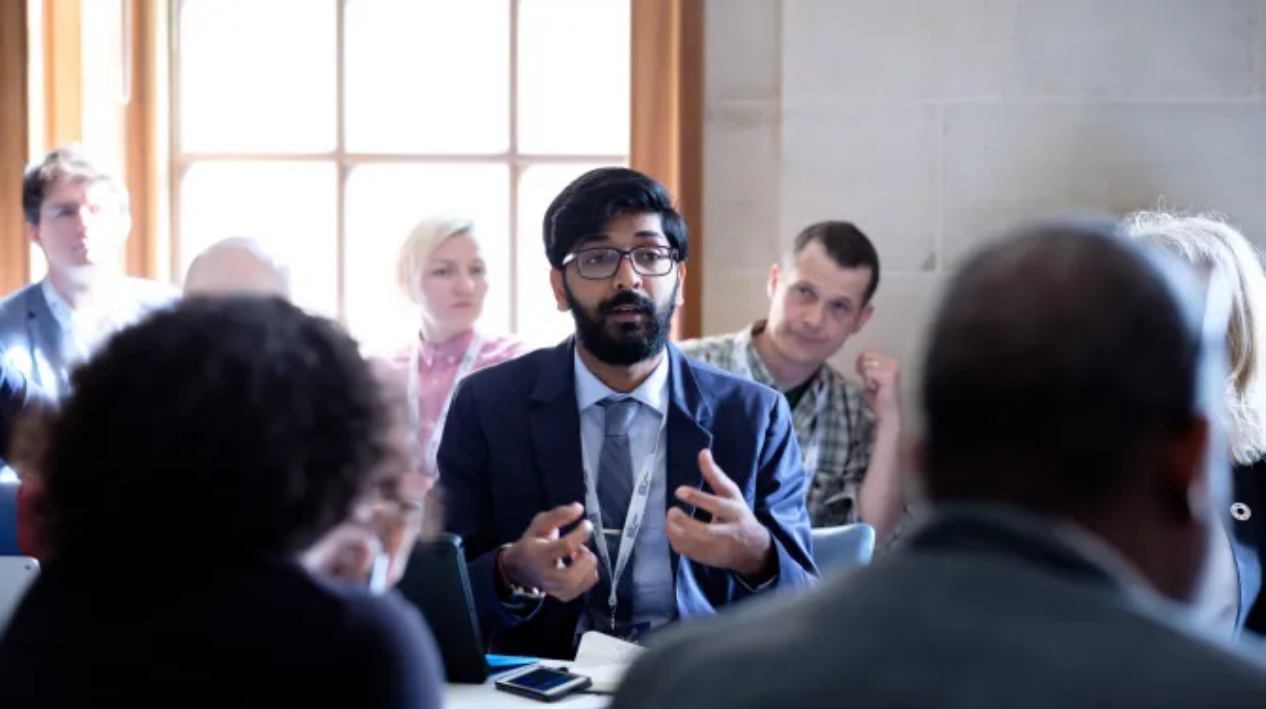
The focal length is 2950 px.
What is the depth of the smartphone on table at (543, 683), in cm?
424.2
